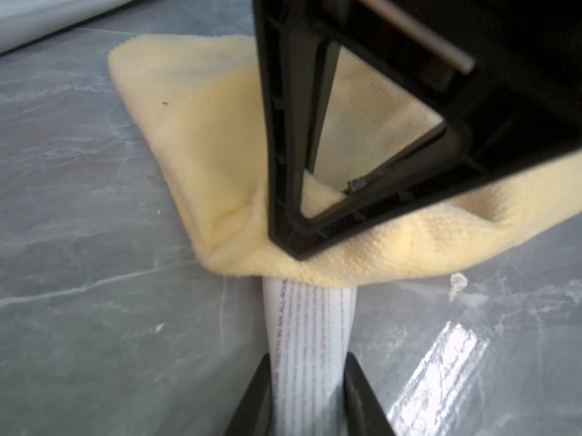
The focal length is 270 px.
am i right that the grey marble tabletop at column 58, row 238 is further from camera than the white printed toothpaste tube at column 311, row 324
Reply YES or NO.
YES
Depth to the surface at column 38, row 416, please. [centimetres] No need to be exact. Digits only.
9
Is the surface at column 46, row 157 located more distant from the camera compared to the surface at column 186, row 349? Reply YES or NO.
YES
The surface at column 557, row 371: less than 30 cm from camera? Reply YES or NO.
YES
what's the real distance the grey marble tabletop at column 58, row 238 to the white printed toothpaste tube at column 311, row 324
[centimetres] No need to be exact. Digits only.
11
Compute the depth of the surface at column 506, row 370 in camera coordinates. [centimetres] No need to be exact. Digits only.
10
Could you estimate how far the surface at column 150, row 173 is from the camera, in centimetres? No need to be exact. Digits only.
13
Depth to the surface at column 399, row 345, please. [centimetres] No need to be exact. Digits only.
11
